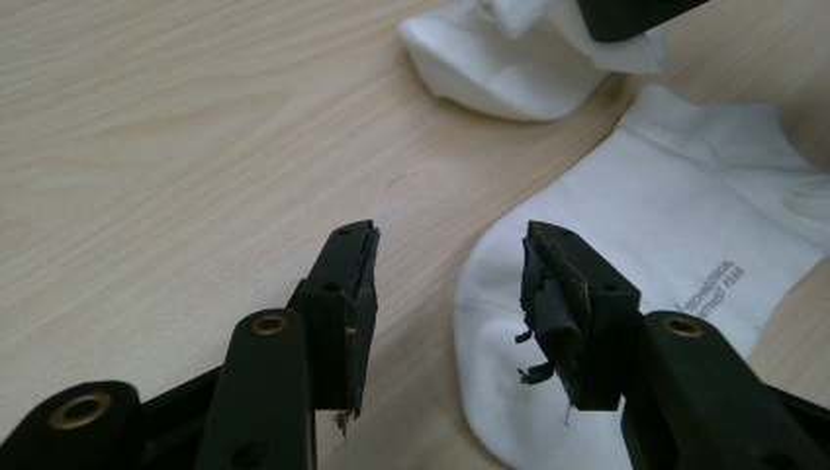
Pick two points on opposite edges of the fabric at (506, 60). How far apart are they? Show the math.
Real size ≈ 9.5 cm
Opposite edges: (414, 60), (666, 60)
Apparent size = 666 - 414 = 252 px
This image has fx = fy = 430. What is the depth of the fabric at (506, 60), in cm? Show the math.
Depth = focal length × real size / apparent size = 430 × 9.5 / 252 = 16.2 cm
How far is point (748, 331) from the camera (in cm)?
13.8
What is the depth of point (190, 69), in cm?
17.2
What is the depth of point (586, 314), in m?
0.073
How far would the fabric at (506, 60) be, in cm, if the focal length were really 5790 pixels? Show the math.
Depth = focal length × real size / apparent size = 5790 × 9.5 / 252 = 218.3 cm
